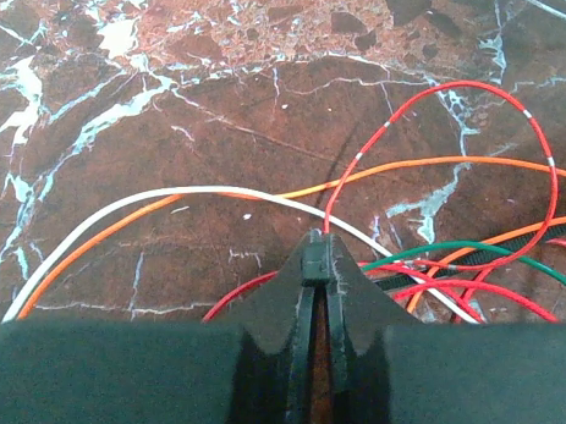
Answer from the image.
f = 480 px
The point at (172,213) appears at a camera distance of 16.9 centimetres.
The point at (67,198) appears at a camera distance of 17.3 centimetres.
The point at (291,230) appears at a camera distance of 16.5 centimetres.
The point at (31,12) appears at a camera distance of 21.1 centimetres.
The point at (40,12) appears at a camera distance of 21.1 centimetres.
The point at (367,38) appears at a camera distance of 20.0 centimetres.
